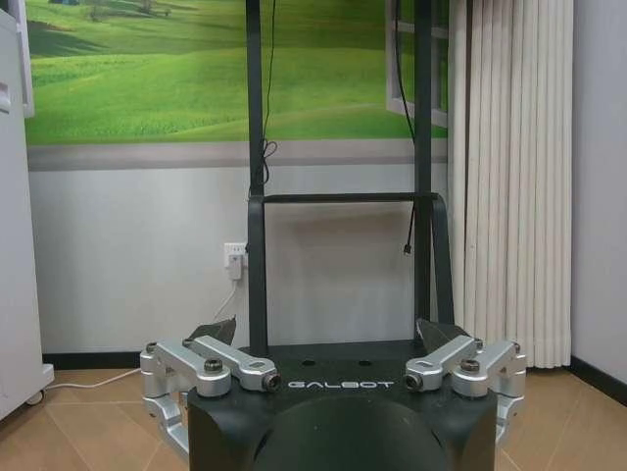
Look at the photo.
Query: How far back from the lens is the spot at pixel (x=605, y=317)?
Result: 1.11 meters
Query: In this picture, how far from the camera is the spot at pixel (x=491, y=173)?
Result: 1.17 meters
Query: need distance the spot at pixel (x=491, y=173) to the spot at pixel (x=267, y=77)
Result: 0.78 meters
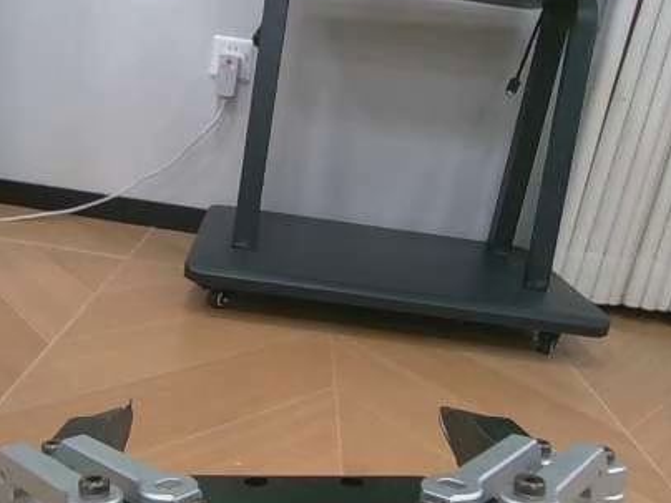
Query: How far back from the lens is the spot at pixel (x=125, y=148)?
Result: 1.42 meters
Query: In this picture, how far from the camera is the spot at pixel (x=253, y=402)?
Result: 0.82 meters
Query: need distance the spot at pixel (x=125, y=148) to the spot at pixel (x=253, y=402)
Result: 0.82 meters
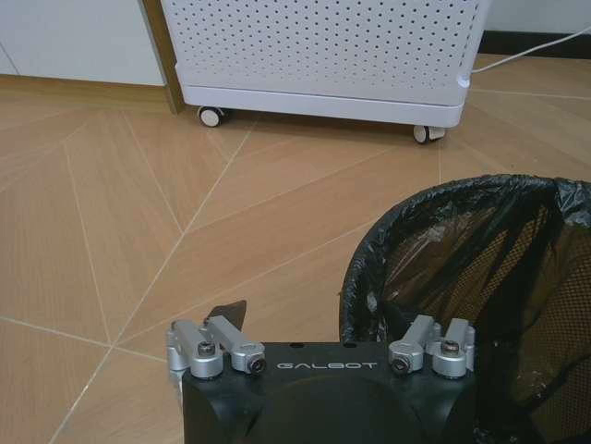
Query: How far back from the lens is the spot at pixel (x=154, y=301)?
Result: 0.51 meters
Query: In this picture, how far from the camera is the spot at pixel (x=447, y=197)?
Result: 0.25 meters
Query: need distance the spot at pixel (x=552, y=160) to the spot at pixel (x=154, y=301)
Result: 0.75 meters
